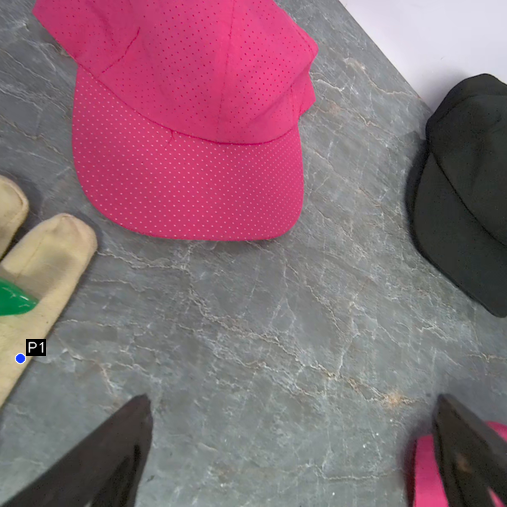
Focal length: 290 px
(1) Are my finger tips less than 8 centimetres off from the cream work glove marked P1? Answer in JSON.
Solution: {"estimate": false}
